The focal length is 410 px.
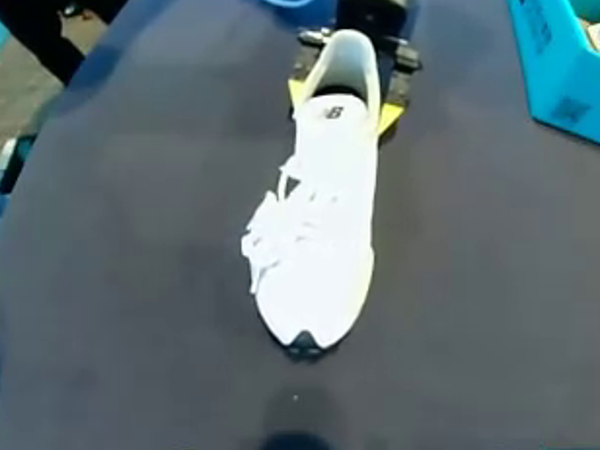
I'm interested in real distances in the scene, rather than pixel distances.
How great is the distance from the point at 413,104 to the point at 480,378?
0.323 metres

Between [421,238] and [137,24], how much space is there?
543 mm

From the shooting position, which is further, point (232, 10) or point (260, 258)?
point (232, 10)

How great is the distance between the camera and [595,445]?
0.292 m

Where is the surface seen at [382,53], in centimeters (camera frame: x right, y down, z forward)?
(8.2, -18.9, 41.2)

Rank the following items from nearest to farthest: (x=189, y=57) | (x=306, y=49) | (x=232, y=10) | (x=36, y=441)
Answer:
(x=36, y=441), (x=306, y=49), (x=189, y=57), (x=232, y=10)

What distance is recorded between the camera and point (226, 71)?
0.501 m

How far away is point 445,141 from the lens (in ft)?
1.470

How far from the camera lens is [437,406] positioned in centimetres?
32.3

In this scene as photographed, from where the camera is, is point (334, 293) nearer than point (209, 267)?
Yes

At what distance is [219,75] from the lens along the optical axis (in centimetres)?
49.9

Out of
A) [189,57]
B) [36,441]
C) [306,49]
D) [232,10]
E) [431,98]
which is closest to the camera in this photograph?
[36,441]

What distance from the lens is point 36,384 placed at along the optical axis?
336 mm

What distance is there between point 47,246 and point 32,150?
162 mm

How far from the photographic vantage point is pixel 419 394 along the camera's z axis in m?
0.328

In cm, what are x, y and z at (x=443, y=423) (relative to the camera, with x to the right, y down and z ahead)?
(12.6, 17.3, 31.5)

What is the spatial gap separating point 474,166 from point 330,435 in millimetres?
324

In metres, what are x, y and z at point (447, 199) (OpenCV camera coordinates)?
(0.153, -0.031, 0.414)

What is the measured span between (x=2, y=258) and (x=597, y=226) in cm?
71.1

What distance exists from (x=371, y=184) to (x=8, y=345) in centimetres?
41.0

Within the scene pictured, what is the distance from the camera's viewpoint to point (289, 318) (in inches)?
12.09

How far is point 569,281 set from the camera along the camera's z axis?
0.372 metres

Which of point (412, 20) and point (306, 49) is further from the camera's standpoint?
point (412, 20)
